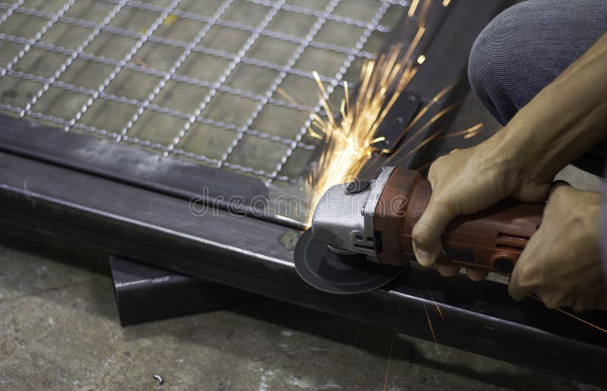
the angle grinder at [385, 228], width
[cm]
Roughly 9.5 centimeters.
